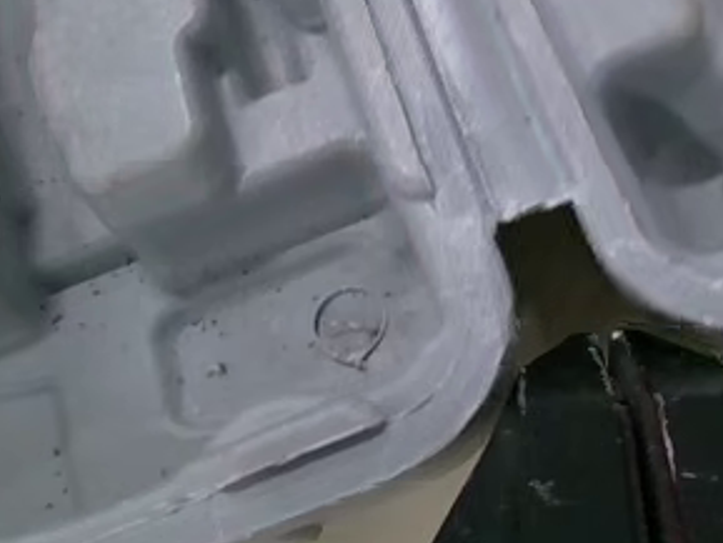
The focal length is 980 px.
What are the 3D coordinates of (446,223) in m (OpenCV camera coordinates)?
(0.008, -0.004, 0.088)

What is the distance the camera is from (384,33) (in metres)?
0.099

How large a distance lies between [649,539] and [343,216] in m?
0.057

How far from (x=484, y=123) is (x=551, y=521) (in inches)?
1.60

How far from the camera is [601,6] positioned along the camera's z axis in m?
0.094

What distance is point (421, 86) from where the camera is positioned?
9.5 centimetres

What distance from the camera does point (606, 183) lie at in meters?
0.084

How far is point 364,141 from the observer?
0.103 m

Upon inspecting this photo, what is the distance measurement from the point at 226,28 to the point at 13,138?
0.030 meters

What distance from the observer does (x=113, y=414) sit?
112 mm

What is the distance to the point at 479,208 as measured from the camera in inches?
3.43

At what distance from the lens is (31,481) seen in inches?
4.39

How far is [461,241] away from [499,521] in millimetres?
28

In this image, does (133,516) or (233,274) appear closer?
(133,516)

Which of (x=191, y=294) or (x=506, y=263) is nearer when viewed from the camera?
(x=506, y=263)

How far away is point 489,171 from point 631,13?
0.022 metres

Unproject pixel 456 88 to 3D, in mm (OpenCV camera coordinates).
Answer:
(9, -17, 94)

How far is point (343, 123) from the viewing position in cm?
10.4

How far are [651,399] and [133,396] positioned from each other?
0.196 feet

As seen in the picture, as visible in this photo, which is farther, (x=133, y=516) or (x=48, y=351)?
(x=48, y=351)

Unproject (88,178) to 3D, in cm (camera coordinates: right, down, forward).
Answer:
(-2.8, -1.0, 10.7)
